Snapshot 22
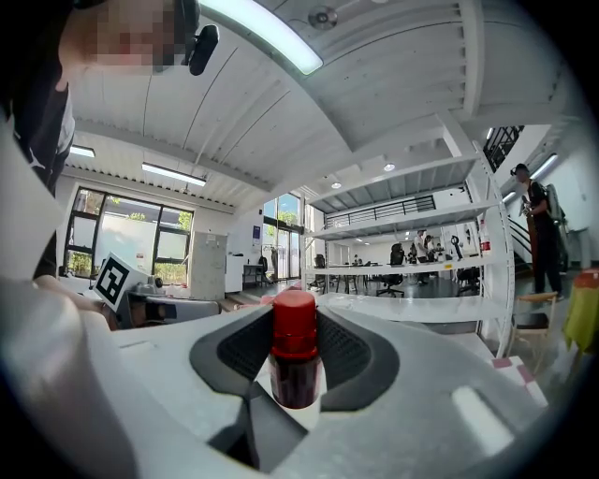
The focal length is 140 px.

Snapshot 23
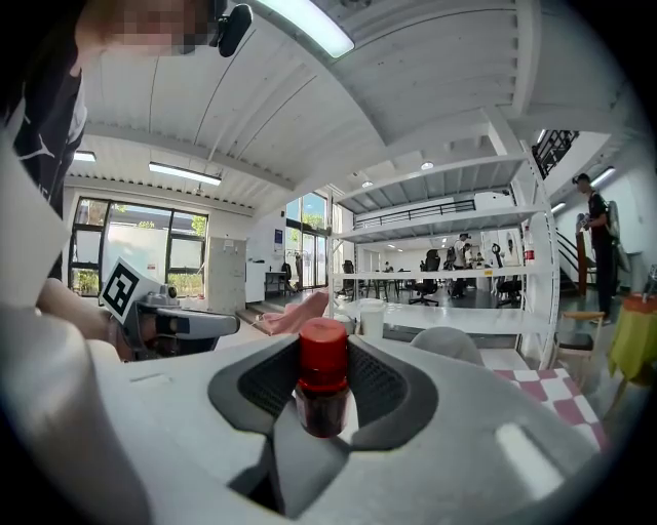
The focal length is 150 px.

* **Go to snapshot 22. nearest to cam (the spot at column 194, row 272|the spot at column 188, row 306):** The spot at column 188, row 306
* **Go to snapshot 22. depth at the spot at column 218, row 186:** 3.1 m
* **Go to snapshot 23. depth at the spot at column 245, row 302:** 3.6 m
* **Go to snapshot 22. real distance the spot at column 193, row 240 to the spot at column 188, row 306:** 3.8 m
